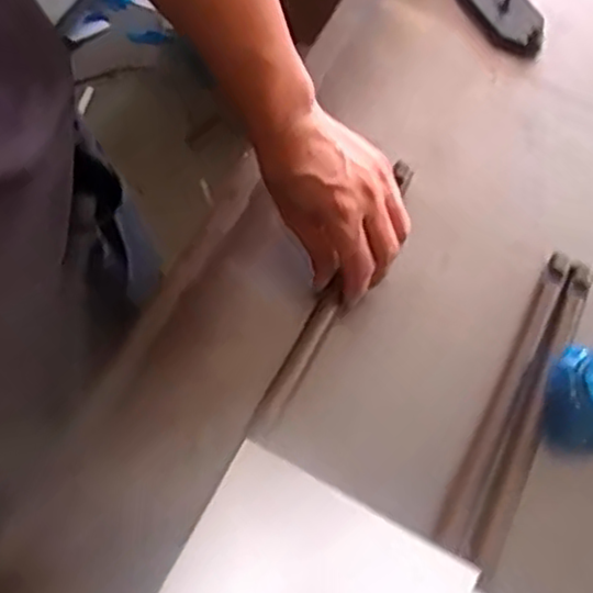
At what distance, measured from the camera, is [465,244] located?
647mm

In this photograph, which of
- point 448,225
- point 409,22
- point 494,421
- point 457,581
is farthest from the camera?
point 409,22

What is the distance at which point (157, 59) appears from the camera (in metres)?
1.551

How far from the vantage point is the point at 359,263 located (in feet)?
1.845

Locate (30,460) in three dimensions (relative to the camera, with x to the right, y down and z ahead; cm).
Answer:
(-20.1, 12.1, 60.2)

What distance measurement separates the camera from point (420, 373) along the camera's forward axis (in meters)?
0.616

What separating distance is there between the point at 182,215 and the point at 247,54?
3.604 ft

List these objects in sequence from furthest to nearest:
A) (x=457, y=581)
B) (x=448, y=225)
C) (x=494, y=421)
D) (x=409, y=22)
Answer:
(x=409, y=22) → (x=448, y=225) → (x=494, y=421) → (x=457, y=581)

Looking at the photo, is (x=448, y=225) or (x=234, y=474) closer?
(x=234, y=474)

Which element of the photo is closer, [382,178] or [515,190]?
[382,178]

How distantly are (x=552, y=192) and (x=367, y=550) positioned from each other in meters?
0.332

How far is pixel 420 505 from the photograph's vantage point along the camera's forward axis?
57.8cm

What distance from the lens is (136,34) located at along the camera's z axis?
68.01 inches

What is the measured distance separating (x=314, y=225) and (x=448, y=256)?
0.447ft

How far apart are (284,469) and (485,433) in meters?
0.153

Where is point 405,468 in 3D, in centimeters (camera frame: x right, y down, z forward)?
(8.0, 12.4, 59.1)

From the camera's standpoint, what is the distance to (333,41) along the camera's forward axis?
70.4 cm

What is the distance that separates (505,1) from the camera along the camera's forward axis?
0.714m

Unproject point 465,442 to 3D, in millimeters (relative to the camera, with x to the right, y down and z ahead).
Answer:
(125, 105, 591)

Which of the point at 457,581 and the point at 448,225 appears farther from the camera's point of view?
the point at 448,225

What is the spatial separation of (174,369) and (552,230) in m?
0.330

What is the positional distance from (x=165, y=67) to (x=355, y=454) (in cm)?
117.1

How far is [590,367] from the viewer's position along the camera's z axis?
1.822 ft
